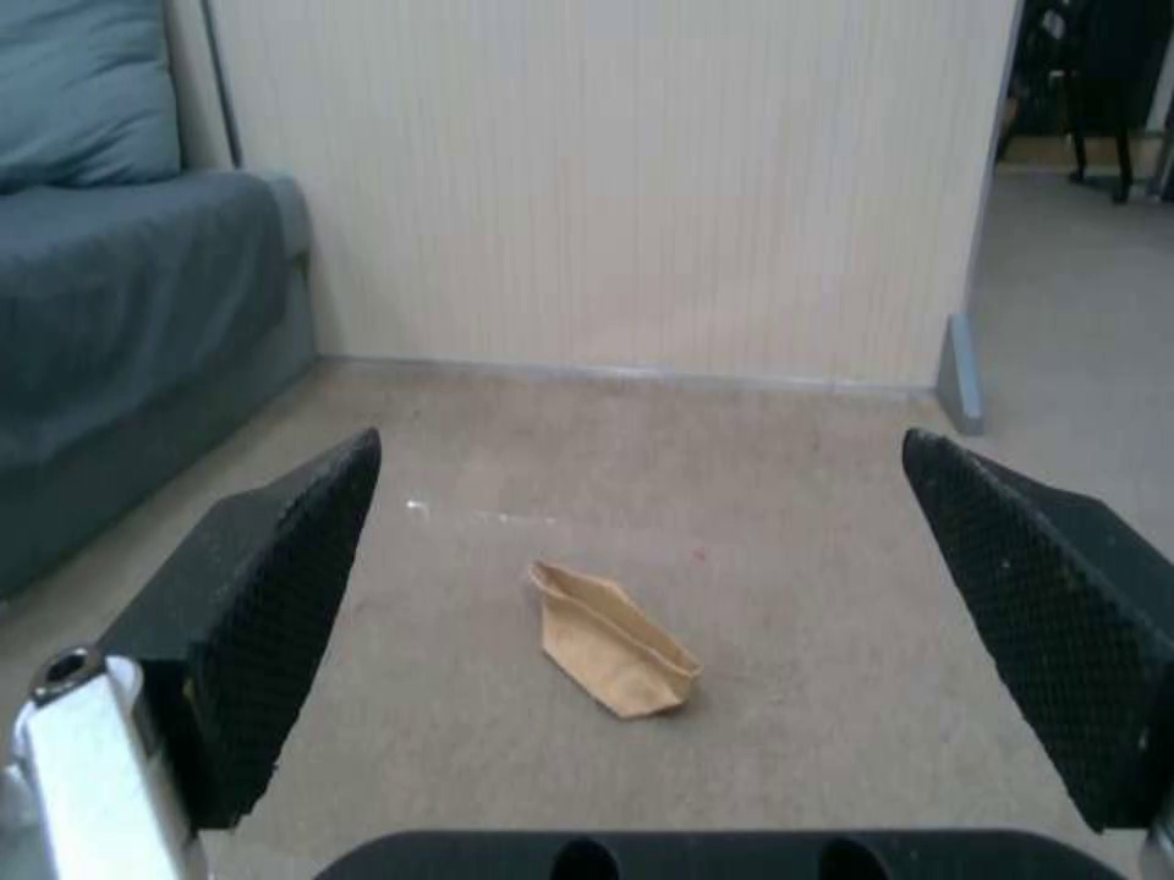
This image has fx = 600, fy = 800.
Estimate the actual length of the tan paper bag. 20.7 centimeters
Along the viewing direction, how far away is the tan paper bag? 57.1 centimeters
